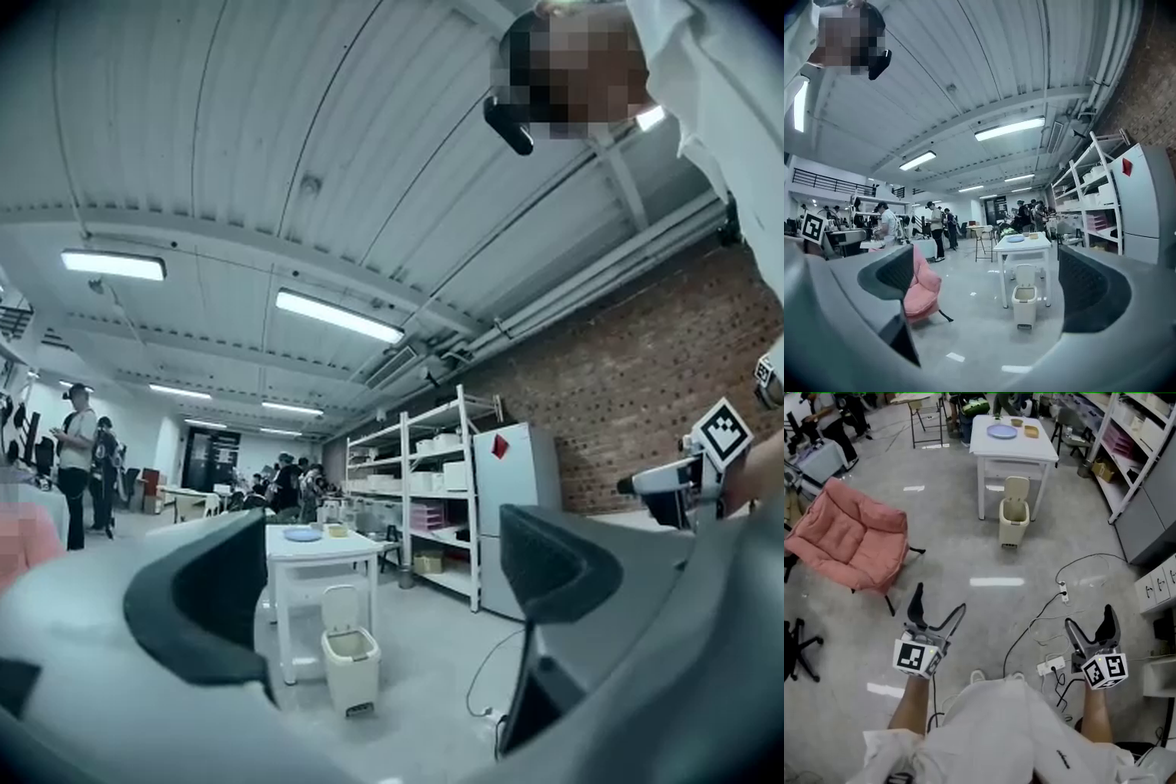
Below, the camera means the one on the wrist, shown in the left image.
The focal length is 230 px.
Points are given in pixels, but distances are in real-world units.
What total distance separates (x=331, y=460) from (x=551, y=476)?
215.58 inches

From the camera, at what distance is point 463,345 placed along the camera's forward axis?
2.583 m

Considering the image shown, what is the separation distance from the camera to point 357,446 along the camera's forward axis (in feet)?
14.605

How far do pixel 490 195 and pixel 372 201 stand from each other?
856 mm

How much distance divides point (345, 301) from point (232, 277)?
47.02 inches

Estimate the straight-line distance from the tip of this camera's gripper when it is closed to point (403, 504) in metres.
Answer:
2.817

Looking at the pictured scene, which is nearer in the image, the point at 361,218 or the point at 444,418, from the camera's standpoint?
the point at 361,218

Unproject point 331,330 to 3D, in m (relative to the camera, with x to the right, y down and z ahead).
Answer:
(-0.761, -0.787, 2.816)

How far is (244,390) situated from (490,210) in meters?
5.237

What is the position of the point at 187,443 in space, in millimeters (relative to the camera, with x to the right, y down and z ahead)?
(-4735, 1174, 4234)

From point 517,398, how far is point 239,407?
217.27 inches

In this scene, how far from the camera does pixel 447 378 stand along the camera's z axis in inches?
127.20

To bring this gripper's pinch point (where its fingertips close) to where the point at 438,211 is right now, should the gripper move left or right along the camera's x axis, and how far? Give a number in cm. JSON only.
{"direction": "right", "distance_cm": 34.9}

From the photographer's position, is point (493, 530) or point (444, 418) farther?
point (444, 418)

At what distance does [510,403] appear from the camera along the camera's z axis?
7.875 ft

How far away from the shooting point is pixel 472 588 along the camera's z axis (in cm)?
154.9

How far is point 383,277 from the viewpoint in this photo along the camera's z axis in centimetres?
203.3

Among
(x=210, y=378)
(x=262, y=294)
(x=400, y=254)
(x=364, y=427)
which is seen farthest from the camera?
(x=364, y=427)

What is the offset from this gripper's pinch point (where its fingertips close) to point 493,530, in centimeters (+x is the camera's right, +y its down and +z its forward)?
(81.2, 105.0, 148.9)

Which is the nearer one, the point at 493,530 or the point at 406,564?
the point at 493,530

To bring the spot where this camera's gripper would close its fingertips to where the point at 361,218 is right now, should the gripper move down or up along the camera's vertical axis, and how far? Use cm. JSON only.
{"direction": "up", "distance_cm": 138.3}

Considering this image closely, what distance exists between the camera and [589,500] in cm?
151.3

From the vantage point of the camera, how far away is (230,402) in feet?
15.021

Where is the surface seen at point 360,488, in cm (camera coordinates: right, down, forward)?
(-53.4, 163.9, 375.3)

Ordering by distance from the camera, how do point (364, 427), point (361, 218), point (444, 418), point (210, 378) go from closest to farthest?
point (361, 218) < point (444, 418) < point (210, 378) < point (364, 427)

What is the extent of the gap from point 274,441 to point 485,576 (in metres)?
5.094

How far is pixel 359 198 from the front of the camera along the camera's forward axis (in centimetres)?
137.0
